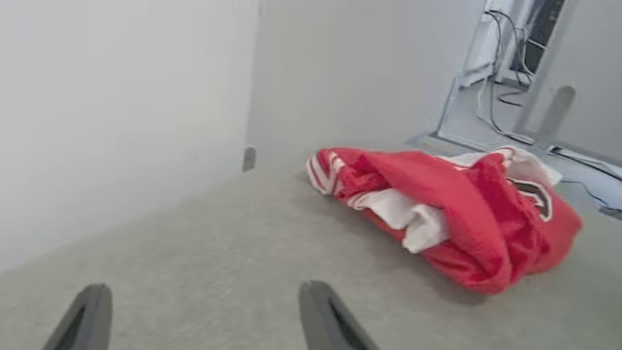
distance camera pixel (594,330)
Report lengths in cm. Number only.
33.5
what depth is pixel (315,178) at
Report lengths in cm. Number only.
46.3
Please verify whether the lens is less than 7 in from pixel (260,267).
no
